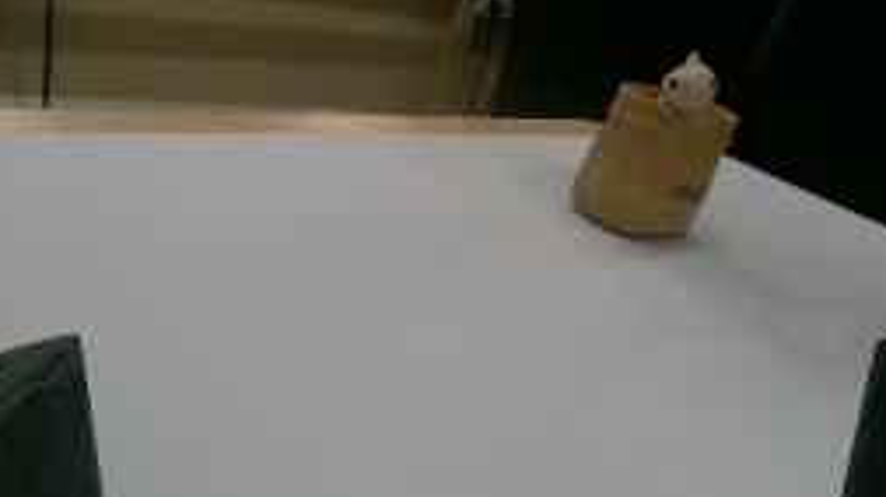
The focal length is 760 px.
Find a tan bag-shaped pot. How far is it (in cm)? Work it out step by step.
Position in the image: (646, 169)
Edges: (621, 230), (676, 113)
Apparent span = √((676 - 621)² + (230 - 113)²) = 129 px
Real span ≈ 7.2 cm
Depth = focal length · real span / apparent span = 760 · 7.2 / 129 = 42.4 cm
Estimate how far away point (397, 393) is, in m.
0.265
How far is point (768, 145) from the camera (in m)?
1.127
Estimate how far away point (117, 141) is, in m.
0.404
